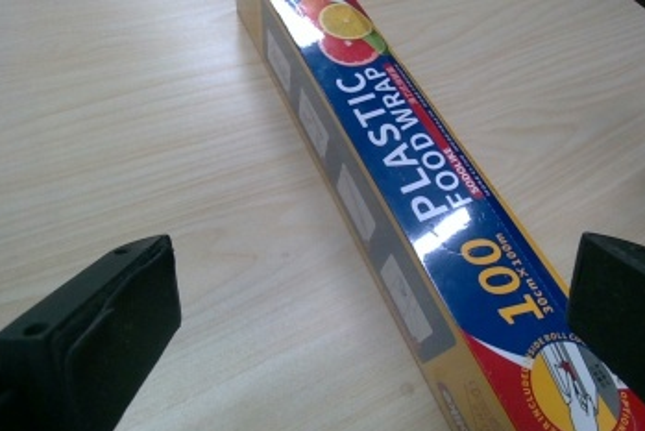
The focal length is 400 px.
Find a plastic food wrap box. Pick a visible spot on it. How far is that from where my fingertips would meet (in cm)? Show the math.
Where the fingertips would meet: pixel (369, 245), depth: about 11.2 cm
Plastic food wrap box: pixel (472, 287), depth: about 14.6 cm
Ahead = object depth - fingertip depth = 14.6 - 11.2 = 3.4 cm
Right of the fingertips: about 4.1 cm
Down from the fingertips: about 1.8 cm
Total distance = sqrt(ahead^2 + right^2 + down^2) = sqrt(3.4^2 + 4.1^2 + 1.8^2) = 5.6 cm
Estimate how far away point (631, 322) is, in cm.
7.4
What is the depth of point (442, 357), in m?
0.156
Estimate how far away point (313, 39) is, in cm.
20.3
